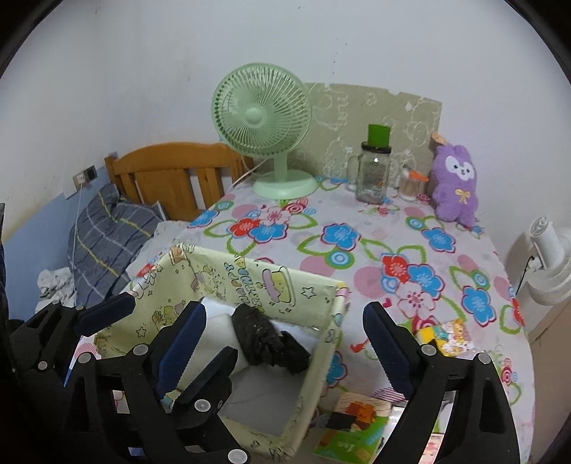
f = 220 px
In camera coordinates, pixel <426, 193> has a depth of 21.3 in.
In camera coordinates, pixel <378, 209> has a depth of 18.8 in.
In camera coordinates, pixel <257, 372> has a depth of 8.1 in.
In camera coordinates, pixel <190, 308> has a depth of 4.0 in.
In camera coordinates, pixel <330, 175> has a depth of 25.1 in.
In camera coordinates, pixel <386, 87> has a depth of 16.5 in.
